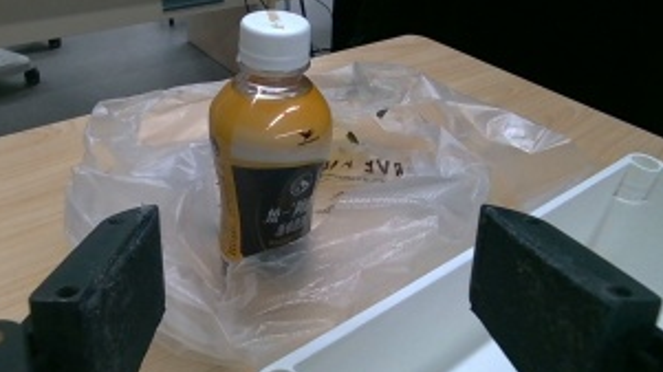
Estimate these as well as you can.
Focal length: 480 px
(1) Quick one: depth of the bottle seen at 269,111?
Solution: The camera is 0.204 metres from the bottle seen at 269,111.
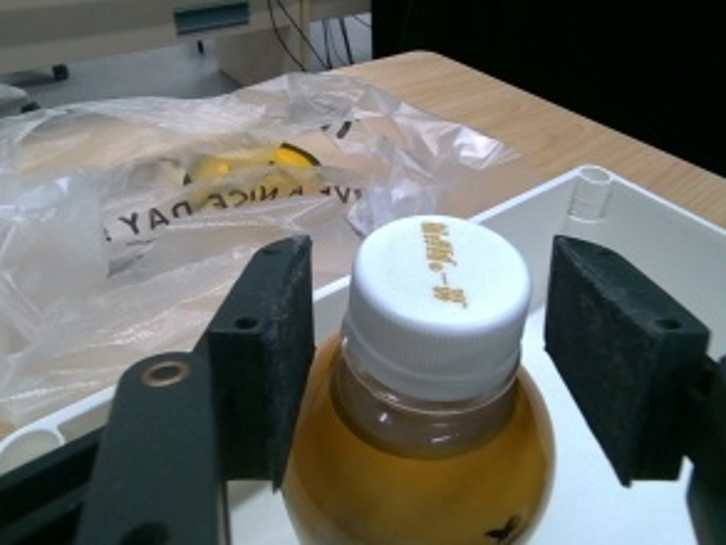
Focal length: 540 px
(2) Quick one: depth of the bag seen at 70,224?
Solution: The camera is 0.256 metres from the bag seen at 70,224.
